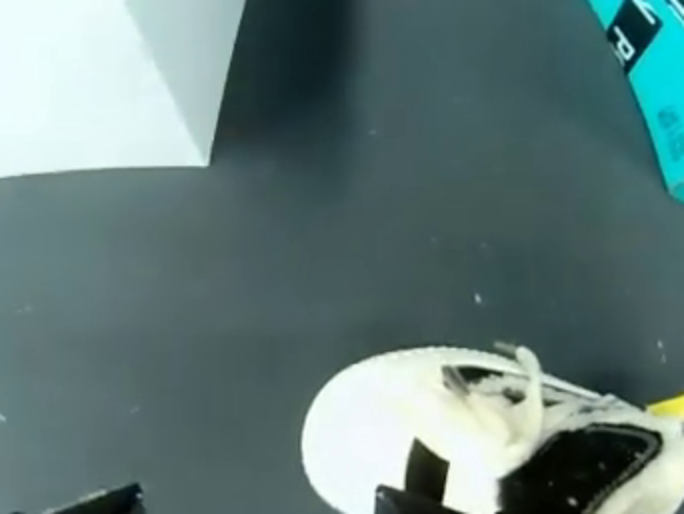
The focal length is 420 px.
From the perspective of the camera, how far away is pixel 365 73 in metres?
0.280

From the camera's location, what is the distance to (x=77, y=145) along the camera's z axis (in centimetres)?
20.9

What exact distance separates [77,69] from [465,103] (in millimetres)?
242

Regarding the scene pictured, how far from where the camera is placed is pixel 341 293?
0.240 m

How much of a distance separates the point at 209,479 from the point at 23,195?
0.776 feet

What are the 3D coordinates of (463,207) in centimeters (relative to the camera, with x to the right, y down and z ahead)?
(7.7, -3.4, 26.1)

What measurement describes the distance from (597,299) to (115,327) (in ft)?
1.040

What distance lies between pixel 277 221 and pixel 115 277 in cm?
10.4

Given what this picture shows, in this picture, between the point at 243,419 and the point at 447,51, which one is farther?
the point at 447,51

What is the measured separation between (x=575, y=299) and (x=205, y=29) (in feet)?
0.911

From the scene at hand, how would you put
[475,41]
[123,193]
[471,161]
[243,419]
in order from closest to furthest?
[243,419], [123,193], [471,161], [475,41]

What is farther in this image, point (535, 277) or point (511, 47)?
point (511, 47)

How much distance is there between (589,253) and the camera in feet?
0.870

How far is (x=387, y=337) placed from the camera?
0.776 ft

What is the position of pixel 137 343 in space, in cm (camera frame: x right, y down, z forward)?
(-11.9, 4.8, 22.2)

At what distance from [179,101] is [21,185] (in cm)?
16.1

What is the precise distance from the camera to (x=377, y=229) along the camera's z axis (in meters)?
0.252

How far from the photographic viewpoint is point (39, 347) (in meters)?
0.214

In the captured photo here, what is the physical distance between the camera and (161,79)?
16.1cm

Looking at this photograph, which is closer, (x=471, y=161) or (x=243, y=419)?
(x=243, y=419)

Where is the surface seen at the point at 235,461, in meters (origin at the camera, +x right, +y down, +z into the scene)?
(-0.058, 0.113, 0.211)

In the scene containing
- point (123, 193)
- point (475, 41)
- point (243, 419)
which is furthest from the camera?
point (475, 41)

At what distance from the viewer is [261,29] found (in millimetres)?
285
